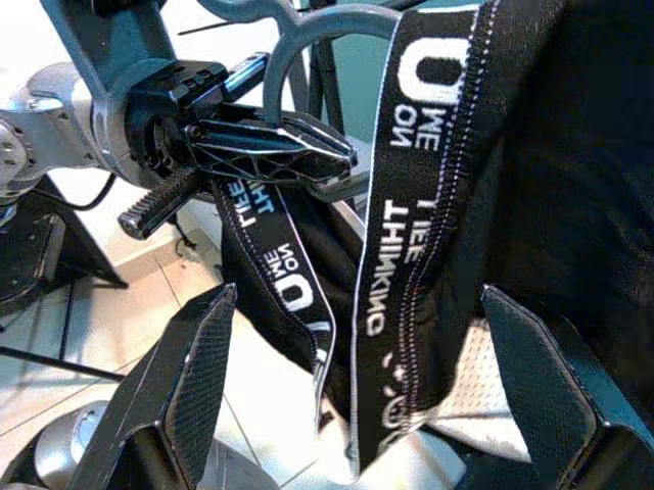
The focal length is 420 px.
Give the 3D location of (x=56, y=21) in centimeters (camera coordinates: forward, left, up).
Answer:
(14.7, 9.8, 8.0)

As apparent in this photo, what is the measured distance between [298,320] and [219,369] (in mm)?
103

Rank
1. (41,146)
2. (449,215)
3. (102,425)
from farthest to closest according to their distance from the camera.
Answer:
(41,146)
(449,215)
(102,425)

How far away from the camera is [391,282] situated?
0.144 meters

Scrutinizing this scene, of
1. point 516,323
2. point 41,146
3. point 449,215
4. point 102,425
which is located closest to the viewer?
point 102,425

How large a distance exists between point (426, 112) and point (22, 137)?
21.8cm

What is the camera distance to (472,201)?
12.8 centimetres

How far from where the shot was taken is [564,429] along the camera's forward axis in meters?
0.073

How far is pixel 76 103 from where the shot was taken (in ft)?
0.608

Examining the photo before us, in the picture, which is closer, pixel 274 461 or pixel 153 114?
pixel 153 114

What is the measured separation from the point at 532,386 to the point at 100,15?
0.627ft

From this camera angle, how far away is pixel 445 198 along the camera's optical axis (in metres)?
0.125

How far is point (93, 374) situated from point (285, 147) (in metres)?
0.998

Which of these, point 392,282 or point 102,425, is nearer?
point 102,425

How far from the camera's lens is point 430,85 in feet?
0.350

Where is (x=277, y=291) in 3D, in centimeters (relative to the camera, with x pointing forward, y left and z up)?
(19.2, 2.3, -2.3)

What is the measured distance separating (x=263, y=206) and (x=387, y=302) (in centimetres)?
7.0

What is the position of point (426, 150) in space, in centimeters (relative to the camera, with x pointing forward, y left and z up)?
(11.7, -2.9, 2.6)

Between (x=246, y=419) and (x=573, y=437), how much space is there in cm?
90.4

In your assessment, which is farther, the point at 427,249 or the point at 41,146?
the point at 41,146

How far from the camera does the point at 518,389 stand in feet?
0.302

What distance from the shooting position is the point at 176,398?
0.233ft

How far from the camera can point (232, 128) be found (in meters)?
0.158
